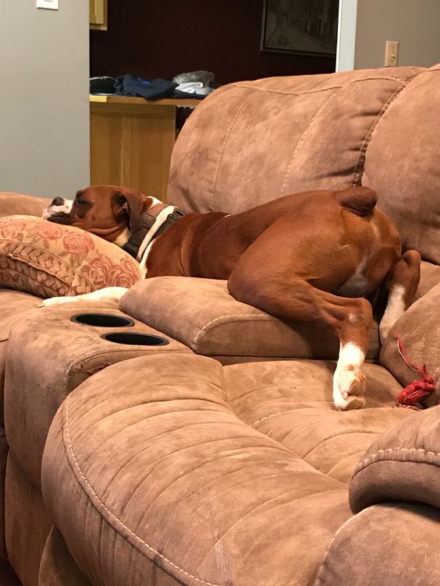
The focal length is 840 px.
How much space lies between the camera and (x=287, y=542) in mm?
1044

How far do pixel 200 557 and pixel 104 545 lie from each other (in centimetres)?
28

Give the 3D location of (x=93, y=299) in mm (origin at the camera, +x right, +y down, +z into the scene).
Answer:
(-393, 21, 2594)

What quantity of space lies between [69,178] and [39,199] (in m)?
1.55

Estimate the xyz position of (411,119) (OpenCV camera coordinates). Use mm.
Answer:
(537, -487, 2346)

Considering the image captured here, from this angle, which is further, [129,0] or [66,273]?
[129,0]

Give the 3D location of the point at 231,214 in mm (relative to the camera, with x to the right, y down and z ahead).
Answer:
(40, -277, 2957)

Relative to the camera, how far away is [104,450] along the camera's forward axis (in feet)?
4.80

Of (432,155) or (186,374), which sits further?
(432,155)

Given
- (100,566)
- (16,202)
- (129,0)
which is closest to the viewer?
(100,566)

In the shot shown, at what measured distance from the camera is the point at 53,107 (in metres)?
4.89

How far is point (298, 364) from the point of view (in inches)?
80.4

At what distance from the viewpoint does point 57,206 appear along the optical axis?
3363 millimetres

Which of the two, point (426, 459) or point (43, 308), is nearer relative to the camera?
point (426, 459)

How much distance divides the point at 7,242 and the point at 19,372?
2.80ft

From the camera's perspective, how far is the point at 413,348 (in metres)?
2.04

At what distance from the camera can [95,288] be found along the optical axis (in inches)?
109

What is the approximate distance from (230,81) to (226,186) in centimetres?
492

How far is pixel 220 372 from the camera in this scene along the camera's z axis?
6.21 ft

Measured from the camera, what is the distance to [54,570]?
5.49 ft

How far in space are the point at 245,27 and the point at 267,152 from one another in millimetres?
5133

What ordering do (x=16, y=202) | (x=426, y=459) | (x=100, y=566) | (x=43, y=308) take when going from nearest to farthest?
(x=426, y=459) < (x=100, y=566) < (x=43, y=308) < (x=16, y=202)

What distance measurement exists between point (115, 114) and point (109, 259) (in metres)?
3.28
